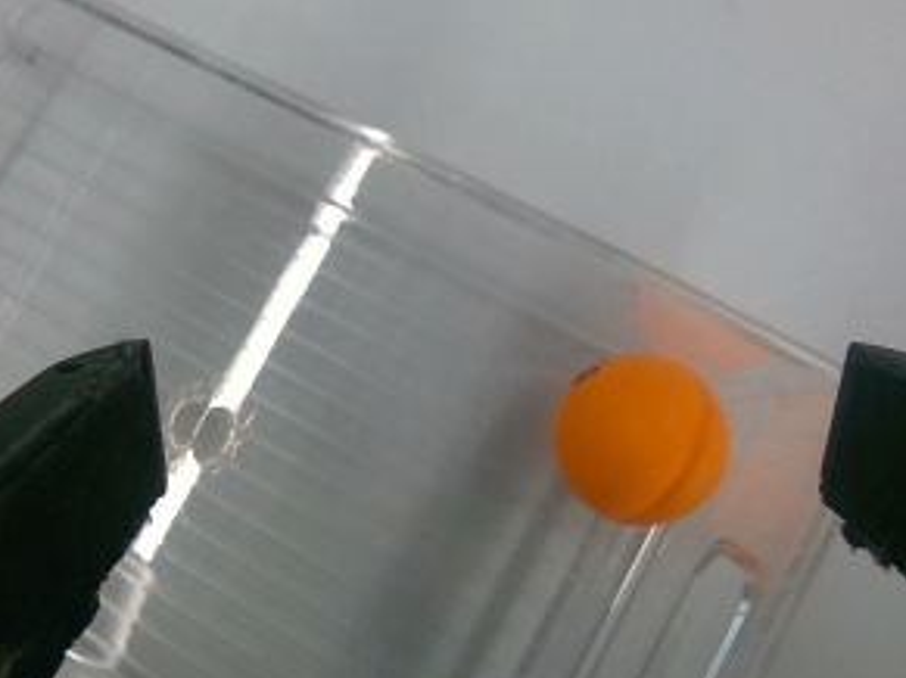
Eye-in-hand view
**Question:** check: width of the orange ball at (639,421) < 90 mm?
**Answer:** Yes.

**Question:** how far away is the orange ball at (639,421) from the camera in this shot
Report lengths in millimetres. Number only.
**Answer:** 148

